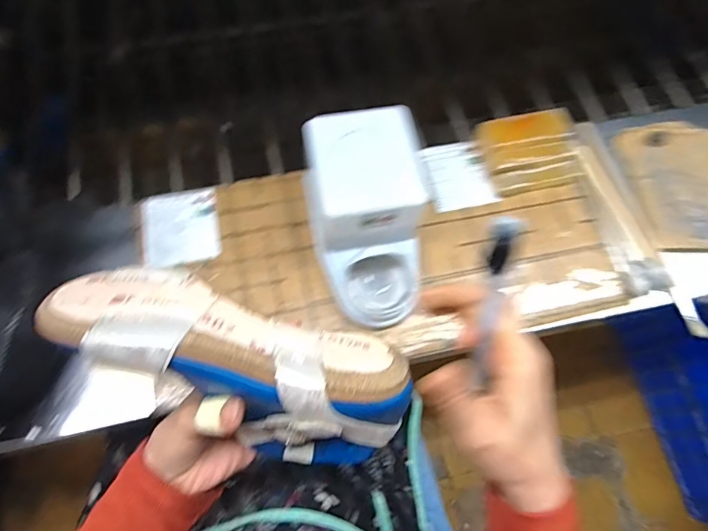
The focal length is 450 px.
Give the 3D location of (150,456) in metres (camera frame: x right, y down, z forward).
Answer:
(-0.141, 0.131, 0.306)

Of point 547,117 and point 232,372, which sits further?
point 547,117

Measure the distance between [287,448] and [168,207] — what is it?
1.033 feet

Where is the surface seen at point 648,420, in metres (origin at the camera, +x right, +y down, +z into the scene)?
(0.769, 0.406, 1.235)

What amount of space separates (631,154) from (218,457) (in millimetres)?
565

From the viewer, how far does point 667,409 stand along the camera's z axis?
1.19 metres

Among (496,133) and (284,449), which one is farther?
(496,133)

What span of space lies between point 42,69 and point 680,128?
34.30 inches

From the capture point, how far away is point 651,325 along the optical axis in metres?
1.18

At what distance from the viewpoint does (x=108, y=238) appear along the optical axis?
490 millimetres

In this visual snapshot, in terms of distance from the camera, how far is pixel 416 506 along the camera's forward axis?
18.67 inches

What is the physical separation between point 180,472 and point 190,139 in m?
0.88

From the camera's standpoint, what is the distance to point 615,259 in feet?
1.70

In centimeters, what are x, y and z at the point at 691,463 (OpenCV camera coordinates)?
(81.2, 47.8, 114.4)

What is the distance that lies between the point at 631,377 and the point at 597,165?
3.052ft

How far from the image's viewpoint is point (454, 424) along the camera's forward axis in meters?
0.25

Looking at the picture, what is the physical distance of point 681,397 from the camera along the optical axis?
114.3cm

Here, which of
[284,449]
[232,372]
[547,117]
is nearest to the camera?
[232,372]

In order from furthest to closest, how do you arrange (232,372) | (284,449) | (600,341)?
(600,341) → (284,449) → (232,372)

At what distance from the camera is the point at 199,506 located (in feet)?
1.07

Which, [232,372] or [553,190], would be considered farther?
[553,190]

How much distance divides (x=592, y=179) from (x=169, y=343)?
0.50 metres

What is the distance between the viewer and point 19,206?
39.6cm
